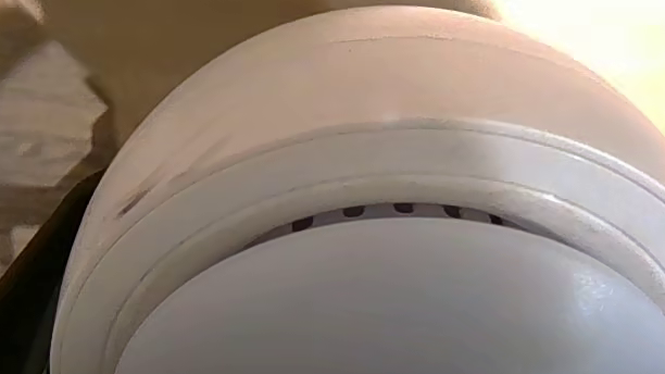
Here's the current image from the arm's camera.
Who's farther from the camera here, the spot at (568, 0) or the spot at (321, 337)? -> spot at (568, 0)
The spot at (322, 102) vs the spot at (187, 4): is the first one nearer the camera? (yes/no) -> yes
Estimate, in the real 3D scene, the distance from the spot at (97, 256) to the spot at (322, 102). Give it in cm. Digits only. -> 2.9
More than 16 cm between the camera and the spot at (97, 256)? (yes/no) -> no
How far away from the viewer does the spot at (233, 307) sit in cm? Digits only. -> 7.1
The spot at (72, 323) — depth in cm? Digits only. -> 7.9
